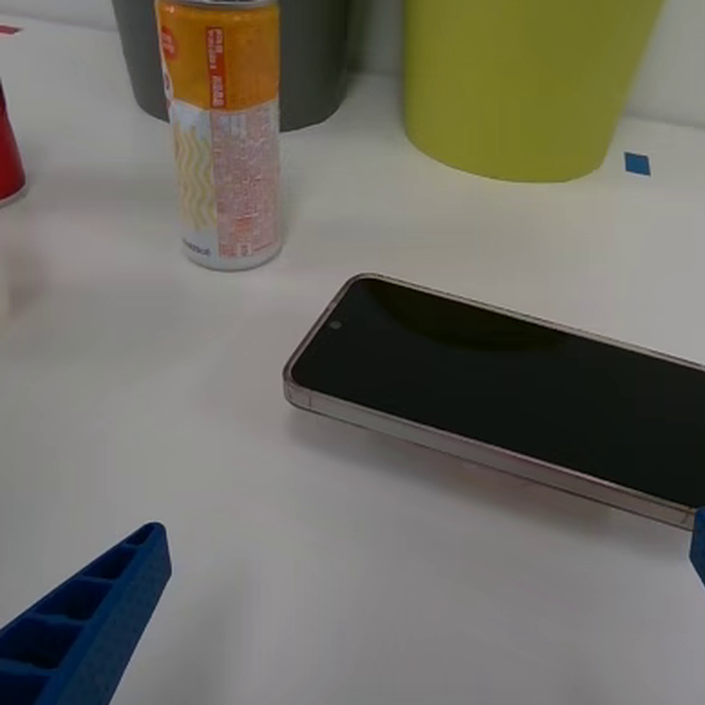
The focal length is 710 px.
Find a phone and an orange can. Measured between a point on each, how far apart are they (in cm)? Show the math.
Phone: pixel (613, 423), depth ~ 25.6 cm
Orange can: pixel (221, 49), depth ~ 29.4 cm
Difference across the image ~ 21.5 cm
Depth difference = 29.4 - 25.6 = 3.8 cm
Total distance = sqrt(difference across the image**2 + depth difference**2) = sqrt(21.5**2 + 3.8**2) = 21.8 cm
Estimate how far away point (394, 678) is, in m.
0.212
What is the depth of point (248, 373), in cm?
31.0
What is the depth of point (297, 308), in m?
0.351
